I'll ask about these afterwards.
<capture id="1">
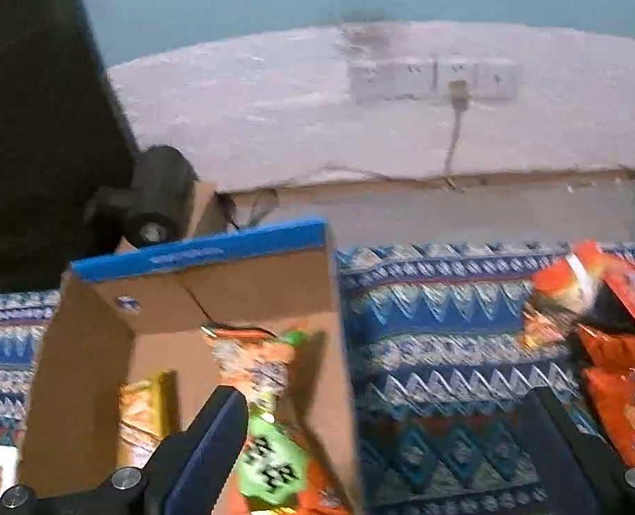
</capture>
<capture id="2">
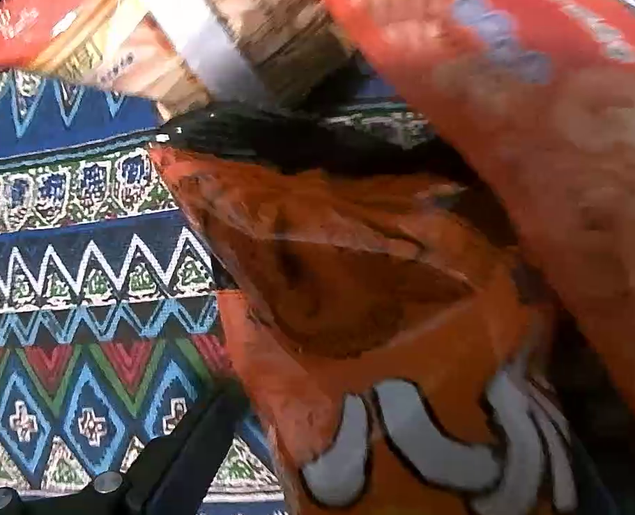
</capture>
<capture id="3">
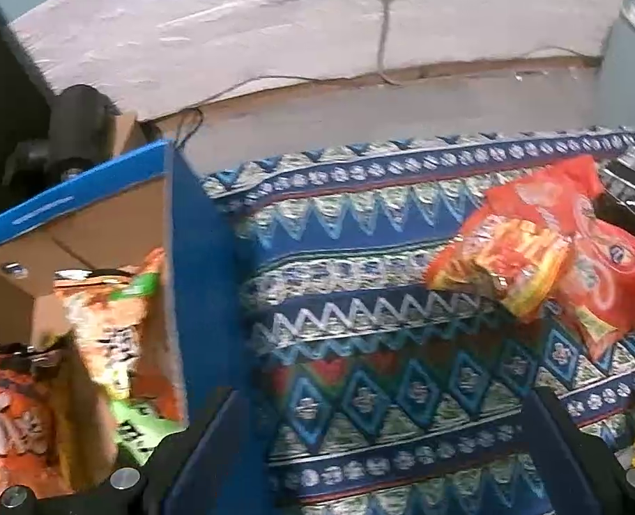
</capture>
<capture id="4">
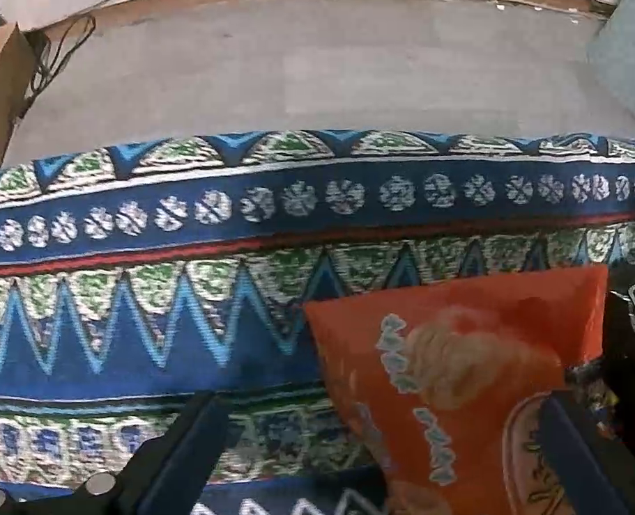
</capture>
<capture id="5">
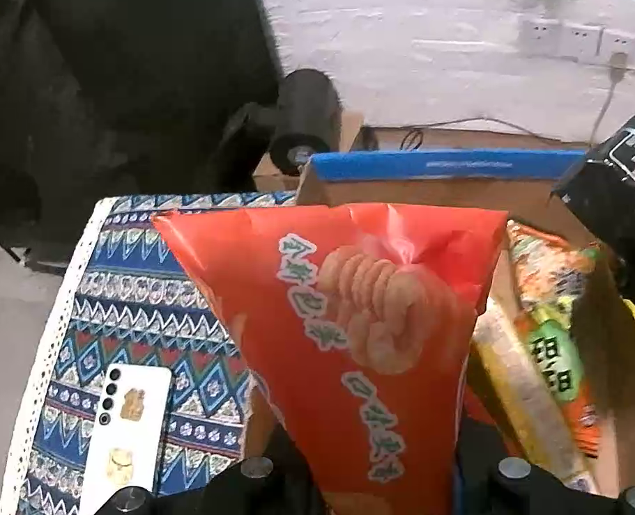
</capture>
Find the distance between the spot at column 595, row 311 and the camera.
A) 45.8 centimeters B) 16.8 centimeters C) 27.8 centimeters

C

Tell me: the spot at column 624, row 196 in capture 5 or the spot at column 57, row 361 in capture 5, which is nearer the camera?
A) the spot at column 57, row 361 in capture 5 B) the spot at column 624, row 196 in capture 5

B

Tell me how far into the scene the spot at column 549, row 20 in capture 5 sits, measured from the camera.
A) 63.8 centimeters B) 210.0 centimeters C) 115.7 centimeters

A

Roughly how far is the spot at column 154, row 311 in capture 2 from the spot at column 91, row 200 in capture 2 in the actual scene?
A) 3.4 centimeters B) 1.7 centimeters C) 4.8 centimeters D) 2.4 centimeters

C

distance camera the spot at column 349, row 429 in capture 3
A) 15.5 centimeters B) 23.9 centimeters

B

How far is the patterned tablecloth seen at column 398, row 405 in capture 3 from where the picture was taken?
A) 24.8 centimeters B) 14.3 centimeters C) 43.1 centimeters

A

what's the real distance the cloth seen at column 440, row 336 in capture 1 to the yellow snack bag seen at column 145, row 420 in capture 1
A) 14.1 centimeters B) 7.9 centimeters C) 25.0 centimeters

C

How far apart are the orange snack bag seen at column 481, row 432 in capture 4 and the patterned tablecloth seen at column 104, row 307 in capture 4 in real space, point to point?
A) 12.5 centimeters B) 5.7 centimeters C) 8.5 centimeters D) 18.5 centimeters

A

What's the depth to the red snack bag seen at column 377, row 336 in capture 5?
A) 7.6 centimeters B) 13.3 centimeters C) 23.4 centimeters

A

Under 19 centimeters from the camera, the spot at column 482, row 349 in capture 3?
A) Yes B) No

B

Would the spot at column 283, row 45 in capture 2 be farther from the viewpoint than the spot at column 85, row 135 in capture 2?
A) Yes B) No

B

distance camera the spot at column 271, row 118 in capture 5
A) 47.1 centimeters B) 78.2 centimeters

B

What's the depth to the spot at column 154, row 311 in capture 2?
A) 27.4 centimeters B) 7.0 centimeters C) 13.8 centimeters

C

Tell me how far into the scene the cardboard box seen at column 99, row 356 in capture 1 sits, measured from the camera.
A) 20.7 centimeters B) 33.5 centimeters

B

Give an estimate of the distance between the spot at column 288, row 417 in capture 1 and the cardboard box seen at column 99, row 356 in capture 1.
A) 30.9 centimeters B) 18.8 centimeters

B

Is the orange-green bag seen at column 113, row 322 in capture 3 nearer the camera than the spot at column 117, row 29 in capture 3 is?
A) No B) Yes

B

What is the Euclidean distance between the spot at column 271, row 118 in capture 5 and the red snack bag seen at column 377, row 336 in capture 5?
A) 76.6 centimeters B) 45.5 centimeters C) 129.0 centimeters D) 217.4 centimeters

A

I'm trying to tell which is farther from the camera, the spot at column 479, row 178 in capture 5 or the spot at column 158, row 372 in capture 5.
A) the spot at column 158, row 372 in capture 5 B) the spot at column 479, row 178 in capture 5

A

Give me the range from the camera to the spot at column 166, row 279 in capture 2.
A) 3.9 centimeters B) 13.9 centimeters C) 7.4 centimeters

B

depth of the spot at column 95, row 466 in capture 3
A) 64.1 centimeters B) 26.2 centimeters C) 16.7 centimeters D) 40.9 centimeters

B

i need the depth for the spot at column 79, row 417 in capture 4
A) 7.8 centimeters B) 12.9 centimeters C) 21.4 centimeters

B

